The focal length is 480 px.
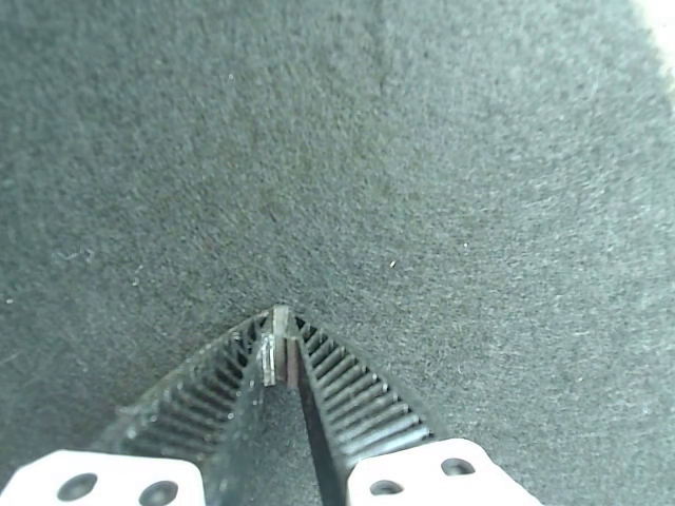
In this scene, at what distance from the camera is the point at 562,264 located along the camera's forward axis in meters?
0.126

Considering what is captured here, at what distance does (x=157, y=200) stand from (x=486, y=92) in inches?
3.19

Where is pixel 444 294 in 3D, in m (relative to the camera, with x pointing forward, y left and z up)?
(0.124, -0.031, -0.013)

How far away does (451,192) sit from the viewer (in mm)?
118

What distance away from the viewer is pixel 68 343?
118 mm

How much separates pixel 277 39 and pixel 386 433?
83mm

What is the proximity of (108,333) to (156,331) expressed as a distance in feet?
0.038

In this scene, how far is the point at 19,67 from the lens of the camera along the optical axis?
10.4cm

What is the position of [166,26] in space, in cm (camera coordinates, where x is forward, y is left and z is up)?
(10.3, 3.4, 4.7)

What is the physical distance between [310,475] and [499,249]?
78mm

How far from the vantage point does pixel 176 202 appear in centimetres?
11.2

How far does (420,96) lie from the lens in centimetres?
11.2

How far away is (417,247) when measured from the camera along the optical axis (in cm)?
12.0

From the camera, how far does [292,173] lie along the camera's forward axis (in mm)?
113

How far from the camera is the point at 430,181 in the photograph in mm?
117

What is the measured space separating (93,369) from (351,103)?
90 millimetres

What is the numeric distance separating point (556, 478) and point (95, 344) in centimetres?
13.4

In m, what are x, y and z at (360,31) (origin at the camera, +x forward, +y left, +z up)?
(0.107, -0.008, 0.047)
